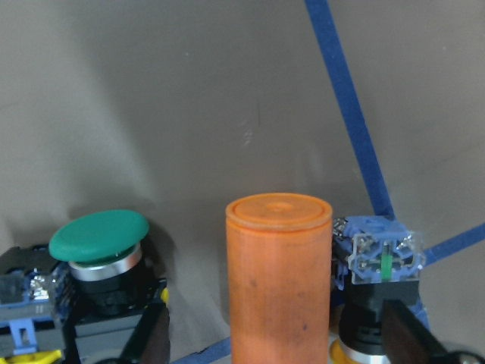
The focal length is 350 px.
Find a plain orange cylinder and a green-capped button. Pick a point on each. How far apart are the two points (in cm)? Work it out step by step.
Plain orange cylinder: at (278, 231), depth ≈ 13.5 cm
Green-capped button: at (98, 235), depth ≈ 14.7 cm
Gap in the image plane ≈ 7.4 cm
Depth gap = 14.7 - 13.5 = 1.2 cm
Total distance = √(gap in the image plane² + depth gap²) = √(7.4² + 1.2²) = 7.5 cm
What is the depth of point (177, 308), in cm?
18.3
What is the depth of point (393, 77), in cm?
17.1
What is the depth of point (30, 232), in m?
0.165
